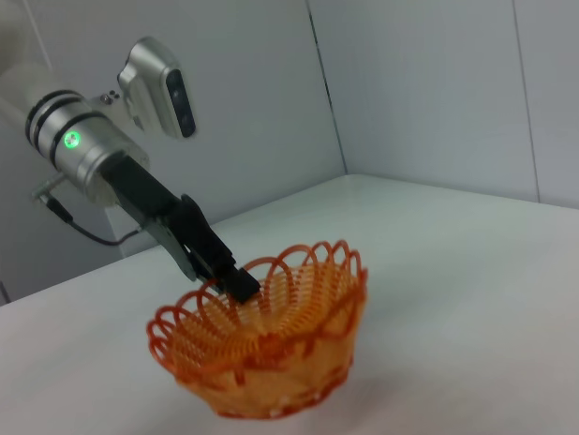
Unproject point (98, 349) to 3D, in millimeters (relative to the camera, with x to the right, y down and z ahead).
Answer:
(-182, 126, 547)

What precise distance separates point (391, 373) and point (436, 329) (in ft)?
0.197

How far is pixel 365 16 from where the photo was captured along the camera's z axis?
769mm

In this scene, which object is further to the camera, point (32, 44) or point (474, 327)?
point (32, 44)

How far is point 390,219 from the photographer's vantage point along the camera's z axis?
26.73 inches

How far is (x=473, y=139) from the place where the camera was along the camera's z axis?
67.0 cm

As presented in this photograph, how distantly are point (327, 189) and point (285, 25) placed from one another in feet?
0.845

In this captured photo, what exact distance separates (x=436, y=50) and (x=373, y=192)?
0.710ft

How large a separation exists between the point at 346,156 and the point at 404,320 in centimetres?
51.9

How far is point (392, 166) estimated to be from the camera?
0.833 meters

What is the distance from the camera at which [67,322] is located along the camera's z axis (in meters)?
0.637

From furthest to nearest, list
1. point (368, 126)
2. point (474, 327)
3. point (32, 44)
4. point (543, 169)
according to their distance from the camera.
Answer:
point (368, 126)
point (32, 44)
point (543, 169)
point (474, 327)

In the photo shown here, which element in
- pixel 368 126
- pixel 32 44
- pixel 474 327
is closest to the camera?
pixel 474 327

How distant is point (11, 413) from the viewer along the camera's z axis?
47.1 cm

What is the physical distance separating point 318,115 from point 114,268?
1.288 ft

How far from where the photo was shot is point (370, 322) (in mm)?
457

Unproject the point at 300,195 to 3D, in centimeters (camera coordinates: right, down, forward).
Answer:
(1.7, -3.5, 89.7)

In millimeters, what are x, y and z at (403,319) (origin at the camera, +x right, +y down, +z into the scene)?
(90, 81, 449)

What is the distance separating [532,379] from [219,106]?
62.2cm

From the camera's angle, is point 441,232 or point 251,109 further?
point 251,109

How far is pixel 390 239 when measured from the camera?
61.6 centimetres

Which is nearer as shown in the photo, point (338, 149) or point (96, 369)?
point (96, 369)

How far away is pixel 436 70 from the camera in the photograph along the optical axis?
68.7cm
